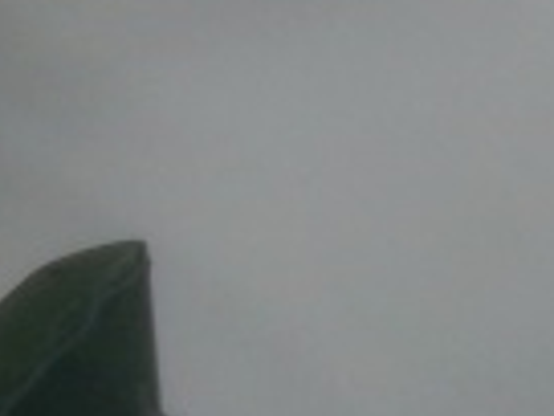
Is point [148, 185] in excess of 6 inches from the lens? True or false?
true
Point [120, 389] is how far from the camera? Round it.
approx. 0.09 meters
